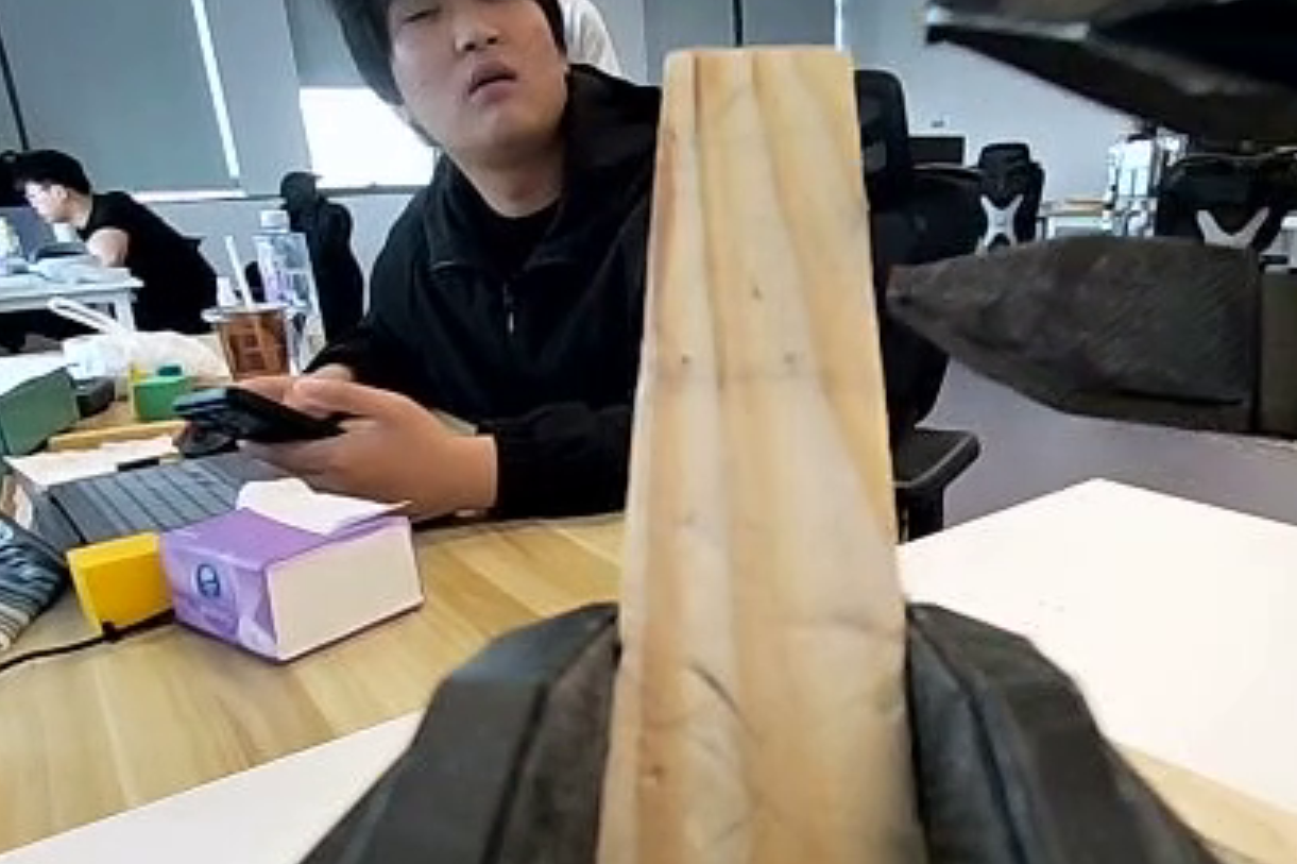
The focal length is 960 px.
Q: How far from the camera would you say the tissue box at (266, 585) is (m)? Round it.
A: 0.53 meters from the camera.
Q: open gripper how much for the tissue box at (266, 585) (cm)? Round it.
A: Looks like 8 centimeters.
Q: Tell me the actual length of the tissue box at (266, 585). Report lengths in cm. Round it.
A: Best guess, 15 centimeters.
